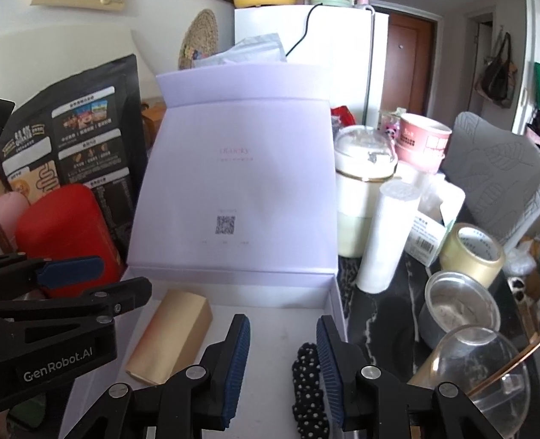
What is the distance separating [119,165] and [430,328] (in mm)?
385

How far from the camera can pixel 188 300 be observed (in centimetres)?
23.8

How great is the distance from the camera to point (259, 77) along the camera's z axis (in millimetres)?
297

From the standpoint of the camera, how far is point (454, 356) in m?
0.119

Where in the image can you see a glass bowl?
(485, 376)

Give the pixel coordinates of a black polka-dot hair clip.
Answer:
(309, 392)

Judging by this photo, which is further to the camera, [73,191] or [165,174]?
[165,174]

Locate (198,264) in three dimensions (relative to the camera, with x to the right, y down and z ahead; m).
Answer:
(-0.071, 0.043, 0.252)

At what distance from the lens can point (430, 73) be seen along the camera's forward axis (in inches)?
105.12

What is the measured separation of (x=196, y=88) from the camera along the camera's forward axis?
1.018 feet

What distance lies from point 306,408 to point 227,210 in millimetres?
200

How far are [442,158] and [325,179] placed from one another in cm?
22.5

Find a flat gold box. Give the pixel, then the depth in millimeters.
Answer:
(171,337), 204 millimeters

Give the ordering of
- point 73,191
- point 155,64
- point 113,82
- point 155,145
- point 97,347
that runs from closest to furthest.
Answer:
point 97,347 < point 73,191 < point 113,82 < point 155,145 < point 155,64

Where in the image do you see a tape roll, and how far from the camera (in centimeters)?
(472, 256), 27.3 centimeters

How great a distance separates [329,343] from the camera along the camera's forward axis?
9.1 centimetres

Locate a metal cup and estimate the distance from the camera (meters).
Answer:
(459, 307), 0.244 meters

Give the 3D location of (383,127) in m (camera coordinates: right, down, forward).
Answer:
(0.288, -0.246, 0.606)

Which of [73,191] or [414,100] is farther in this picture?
[414,100]

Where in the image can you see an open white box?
(274,320)

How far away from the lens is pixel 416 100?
2999 mm

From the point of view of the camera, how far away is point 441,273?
24.1 centimetres

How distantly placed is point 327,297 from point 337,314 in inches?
1.60
